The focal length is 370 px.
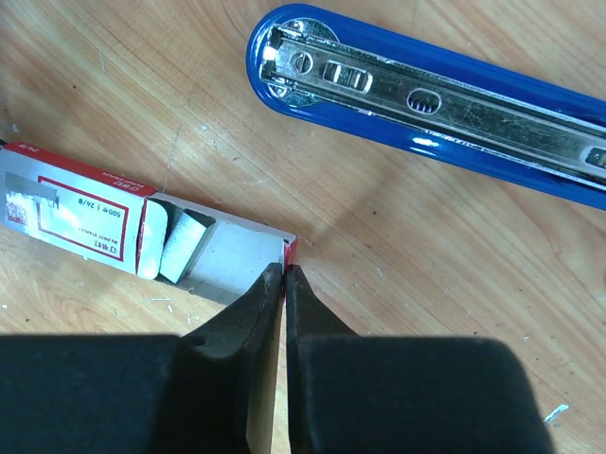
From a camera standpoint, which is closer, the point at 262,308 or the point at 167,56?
the point at 262,308

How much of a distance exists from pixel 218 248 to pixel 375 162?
76 millimetres

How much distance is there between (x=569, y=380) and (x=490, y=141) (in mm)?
124

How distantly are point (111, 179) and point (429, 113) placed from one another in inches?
5.05

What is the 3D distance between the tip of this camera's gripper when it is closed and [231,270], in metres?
0.03

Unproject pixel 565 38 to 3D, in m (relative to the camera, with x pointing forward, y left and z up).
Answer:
(0.118, -0.086, 0.061)

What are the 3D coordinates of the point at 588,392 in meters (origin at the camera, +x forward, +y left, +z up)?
(0.161, -0.127, -0.074)

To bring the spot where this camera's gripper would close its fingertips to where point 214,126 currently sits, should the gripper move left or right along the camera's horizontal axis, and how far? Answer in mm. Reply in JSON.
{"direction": "left", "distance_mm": 28}

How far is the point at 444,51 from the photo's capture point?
121mm

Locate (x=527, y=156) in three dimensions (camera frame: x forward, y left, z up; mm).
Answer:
(108, -67, 20)

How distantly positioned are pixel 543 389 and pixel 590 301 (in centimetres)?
4.7

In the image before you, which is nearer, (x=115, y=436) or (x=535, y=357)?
(x=115, y=436)

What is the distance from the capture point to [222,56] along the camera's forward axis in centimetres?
13.8

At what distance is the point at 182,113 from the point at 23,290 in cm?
13.7

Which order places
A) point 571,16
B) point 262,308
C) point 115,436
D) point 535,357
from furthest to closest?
1. point 535,357
2. point 571,16
3. point 262,308
4. point 115,436

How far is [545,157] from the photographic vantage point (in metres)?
0.11

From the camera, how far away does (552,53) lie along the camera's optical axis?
0.12 meters

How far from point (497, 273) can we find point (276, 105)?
0.362ft

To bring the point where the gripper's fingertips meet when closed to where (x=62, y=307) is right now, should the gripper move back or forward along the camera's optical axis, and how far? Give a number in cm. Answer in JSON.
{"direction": "forward", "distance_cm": 4.6}

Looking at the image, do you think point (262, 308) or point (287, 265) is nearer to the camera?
point (262, 308)

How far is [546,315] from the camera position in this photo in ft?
0.50

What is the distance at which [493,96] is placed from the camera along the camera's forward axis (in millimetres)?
101

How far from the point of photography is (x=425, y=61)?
0.398 ft

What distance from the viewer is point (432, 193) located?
0.14m

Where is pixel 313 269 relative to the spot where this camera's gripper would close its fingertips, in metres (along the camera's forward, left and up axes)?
(0.013, -0.012, 0.000)

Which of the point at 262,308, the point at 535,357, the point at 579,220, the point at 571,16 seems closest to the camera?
the point at 262,308

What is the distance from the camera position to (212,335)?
78 millimetres
